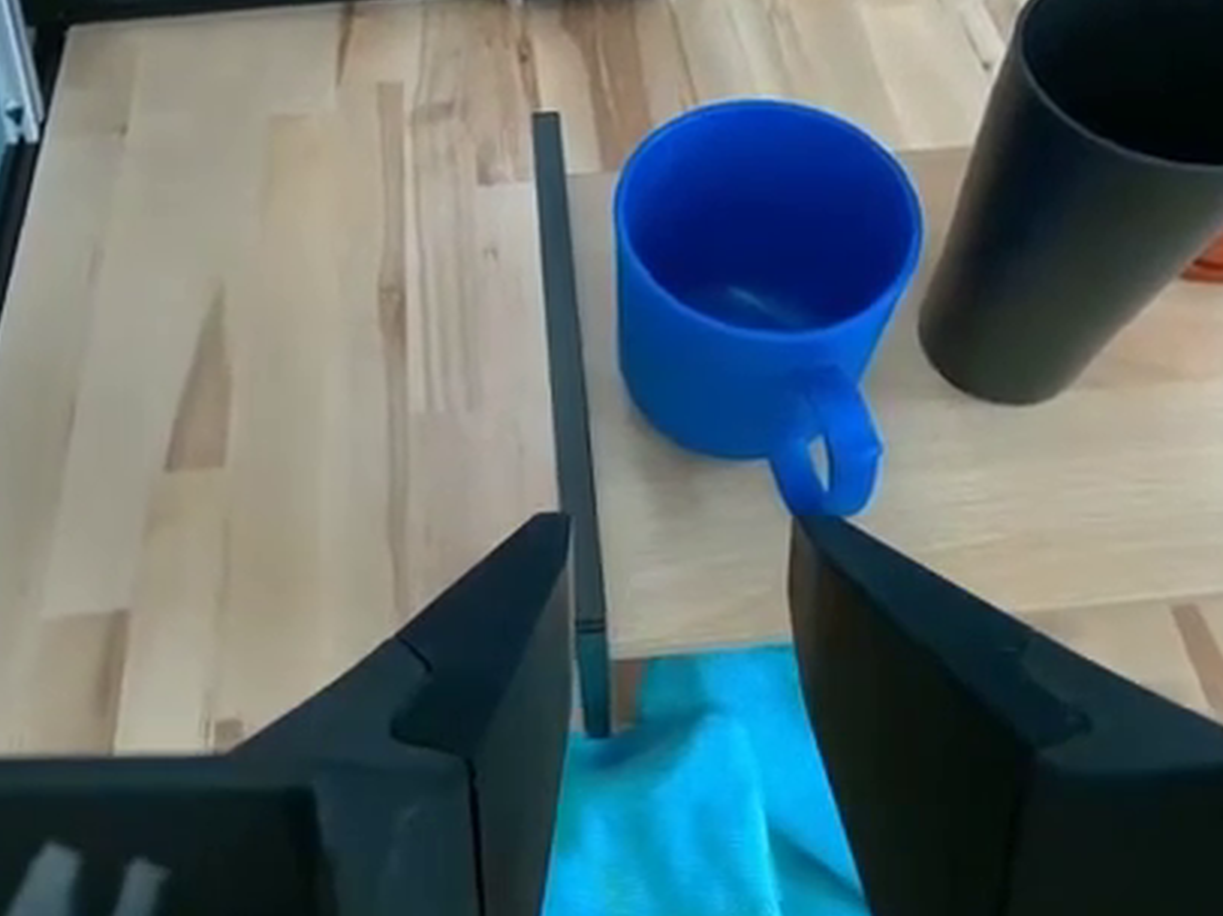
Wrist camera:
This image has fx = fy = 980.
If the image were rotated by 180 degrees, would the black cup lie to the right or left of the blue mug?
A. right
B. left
B
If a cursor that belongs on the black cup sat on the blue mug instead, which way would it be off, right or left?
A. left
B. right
A
